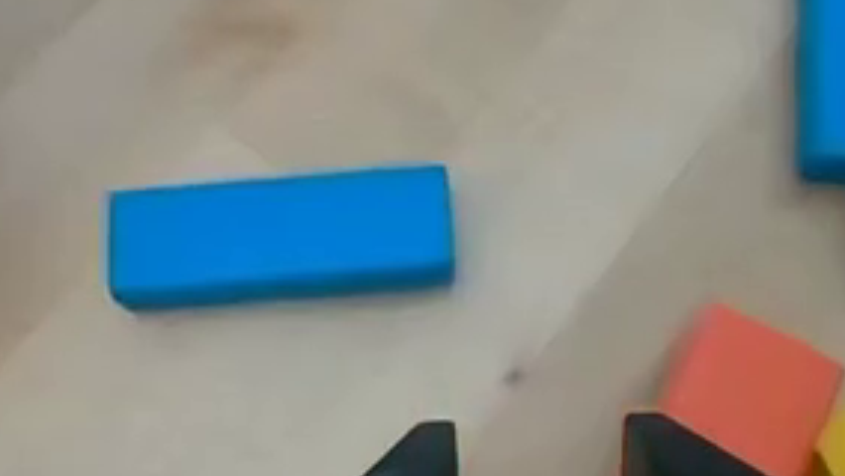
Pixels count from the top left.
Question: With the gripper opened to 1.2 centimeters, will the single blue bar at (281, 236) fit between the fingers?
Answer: nope

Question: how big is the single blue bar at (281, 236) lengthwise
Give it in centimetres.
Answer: 7.4 centimeters

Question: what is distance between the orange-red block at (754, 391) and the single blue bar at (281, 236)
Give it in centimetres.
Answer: 10.2 centimeters

